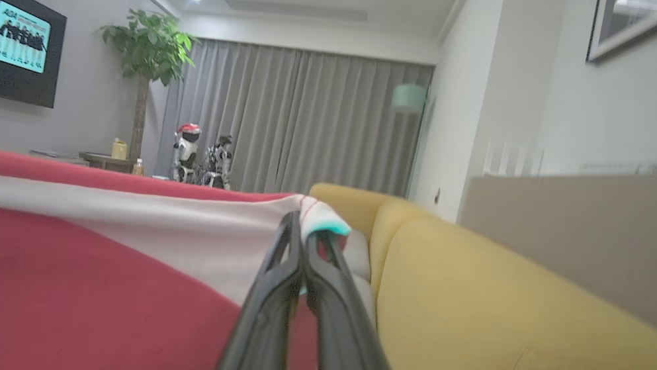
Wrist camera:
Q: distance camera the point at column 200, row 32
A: In this image, the depth of the point at column 200, row 32 is roughly 377.7 cm.
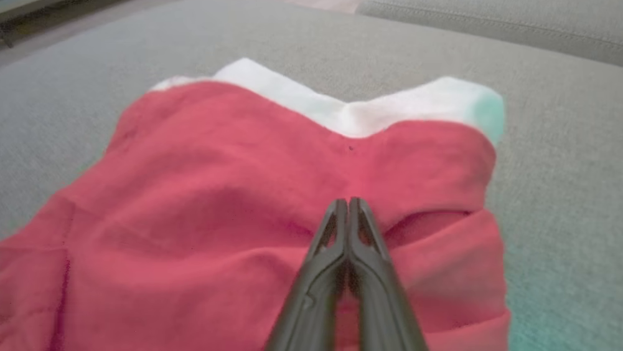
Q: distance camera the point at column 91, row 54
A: In this image, the depth of the point at column 91, row 54 is roughly 32.9 cm.
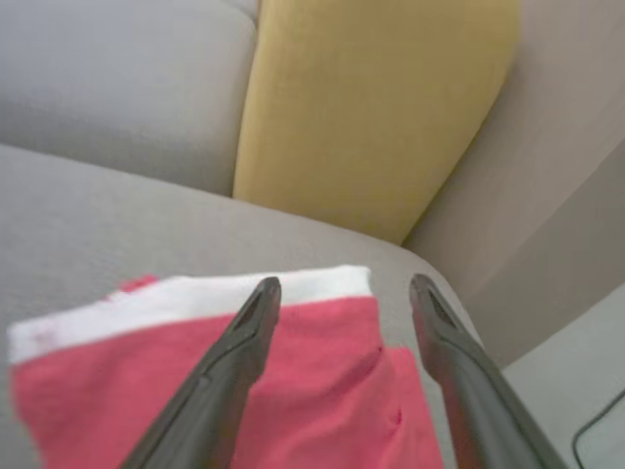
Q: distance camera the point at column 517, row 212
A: In this image, the depth of the point at column 517, row 212 is roughly 38.1 cm.
